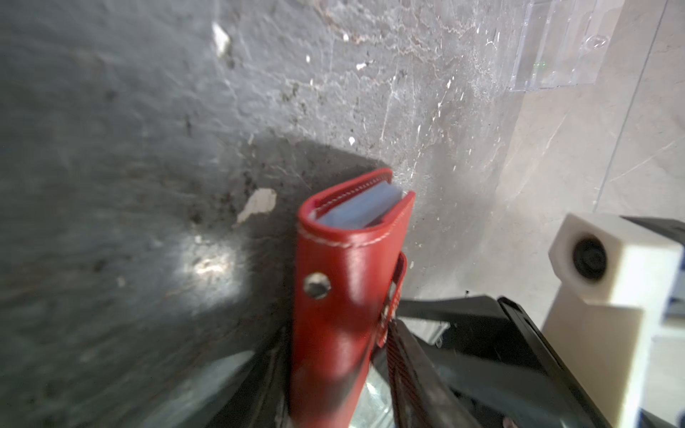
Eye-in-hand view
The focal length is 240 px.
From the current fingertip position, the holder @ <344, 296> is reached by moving 2 mm to the right, 34 mm up and 11 mm back.
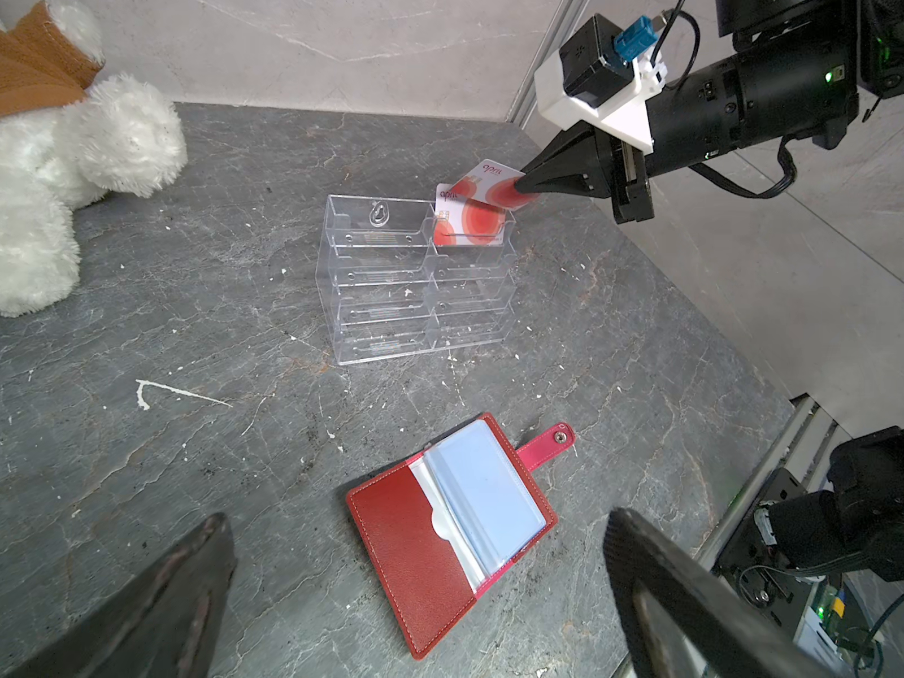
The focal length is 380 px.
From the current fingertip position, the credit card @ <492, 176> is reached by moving 65 mm to the right, 45 mm up and 286 mm forward.
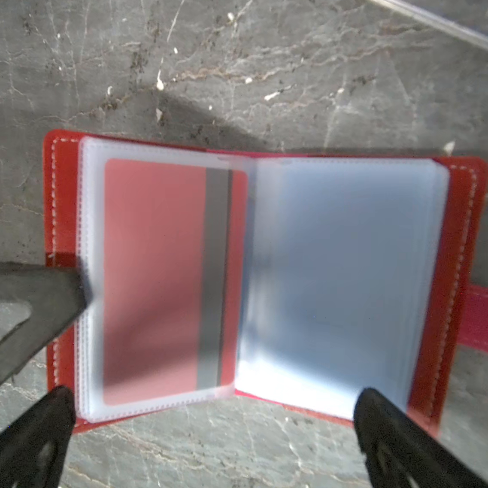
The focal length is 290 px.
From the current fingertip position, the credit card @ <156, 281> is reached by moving 20 mm to the left, 27 mm up and 25 mm forward.
